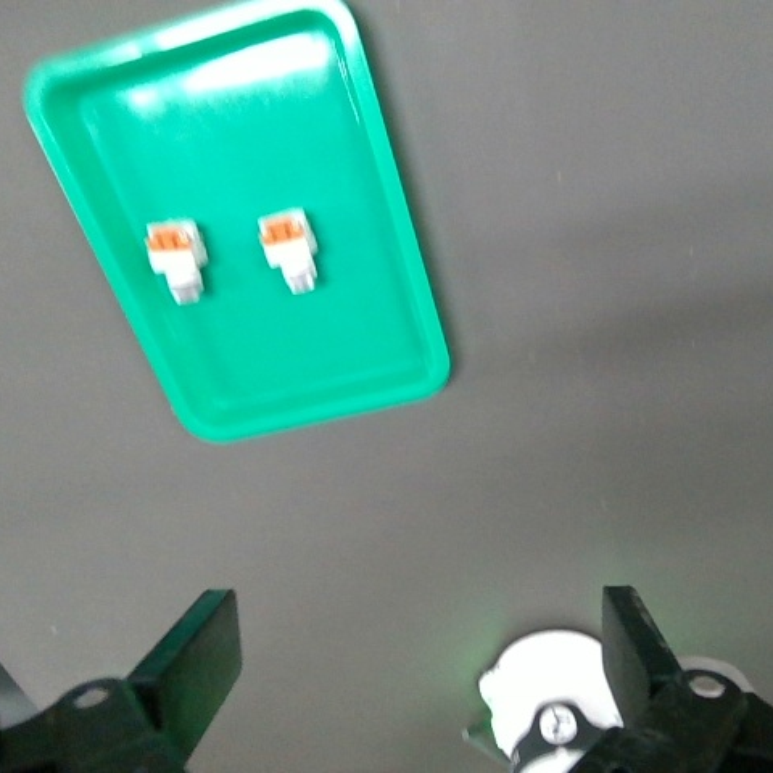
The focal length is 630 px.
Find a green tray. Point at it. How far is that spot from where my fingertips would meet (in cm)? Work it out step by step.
Where the fingertips would meet: at (423, 629), depth ≈ 16.4 cm
Green tray: at (226, 116), depth ≈ 49.5 cm
Ahead = object depth - fingertip depth = 49.5 - 16.4 = 33.1 cm
Right of the fingertips ≈ -17.8 cm
Down from the fingertips ≈ -28.3 cm
Straight-line distance = √(ahead² + right² + down²) = √(33.1² + (-17.8)² + (-28.3)²) = 47.0 cm
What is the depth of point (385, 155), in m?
0.478
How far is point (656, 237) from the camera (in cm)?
53.0
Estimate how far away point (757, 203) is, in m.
0.516
